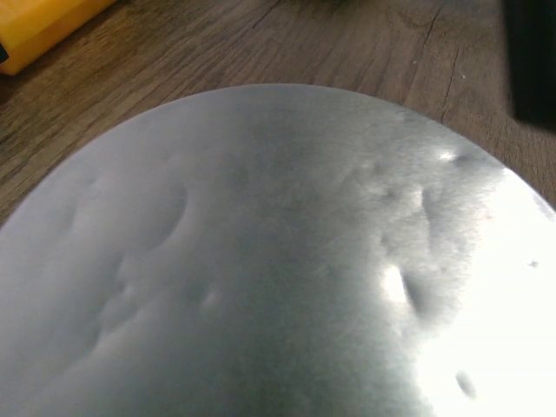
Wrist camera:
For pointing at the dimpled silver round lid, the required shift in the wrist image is up.
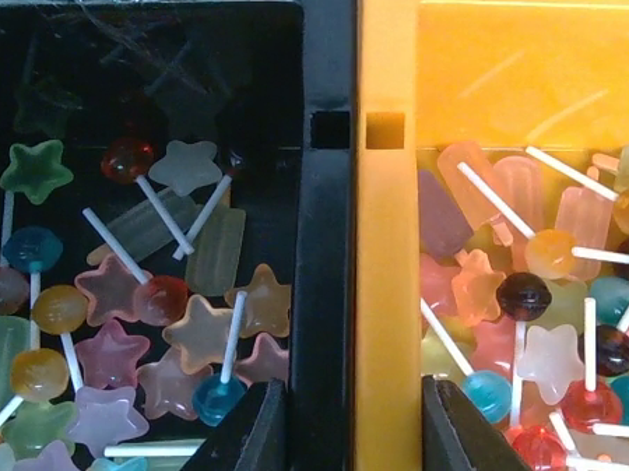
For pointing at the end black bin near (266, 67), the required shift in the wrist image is up.
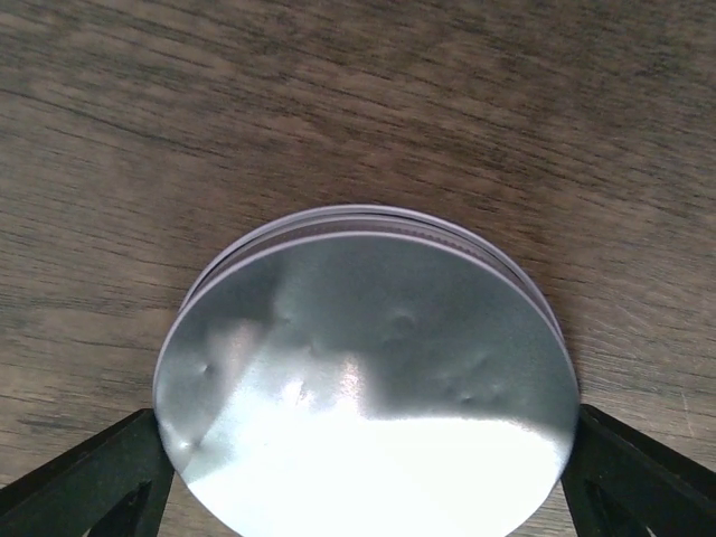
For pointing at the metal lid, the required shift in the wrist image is up.
